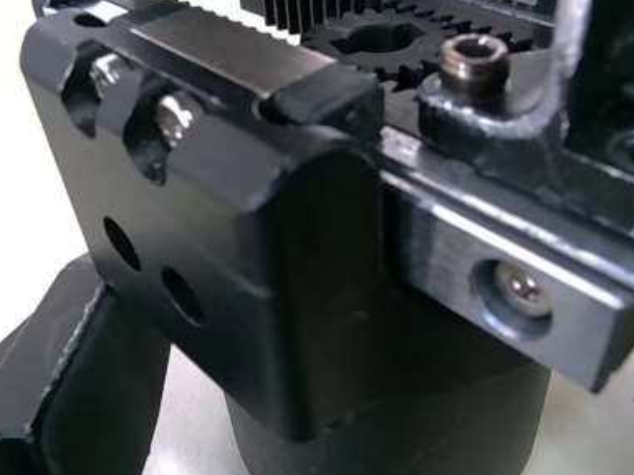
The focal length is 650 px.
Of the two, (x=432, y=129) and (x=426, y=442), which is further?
(x=426, y=442)

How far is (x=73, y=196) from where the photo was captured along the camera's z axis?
0.069 metres

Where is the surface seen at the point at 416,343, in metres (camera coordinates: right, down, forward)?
(0.010, 0.010, 0.063)

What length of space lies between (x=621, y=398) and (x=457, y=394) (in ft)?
0.139

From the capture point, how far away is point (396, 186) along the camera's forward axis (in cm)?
5.5

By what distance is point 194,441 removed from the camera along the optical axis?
0.100m

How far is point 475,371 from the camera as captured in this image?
69 mm

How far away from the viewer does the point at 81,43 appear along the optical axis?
6.3cm

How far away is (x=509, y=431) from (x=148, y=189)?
0.053 metres

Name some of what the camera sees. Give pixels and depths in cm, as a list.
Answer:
- screw (474,62): 5.4 cm

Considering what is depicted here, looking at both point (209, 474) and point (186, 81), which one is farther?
point (209, 474)

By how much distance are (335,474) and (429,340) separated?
0.027 metres

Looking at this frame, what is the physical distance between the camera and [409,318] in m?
0.061

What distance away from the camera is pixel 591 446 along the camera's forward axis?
9.4cm

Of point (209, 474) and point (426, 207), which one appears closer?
point (426, 207)

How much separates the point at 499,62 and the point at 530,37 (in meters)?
0.014

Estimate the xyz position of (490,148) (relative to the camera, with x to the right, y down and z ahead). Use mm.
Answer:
(14, -8, 53)

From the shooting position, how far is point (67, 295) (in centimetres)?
7.3
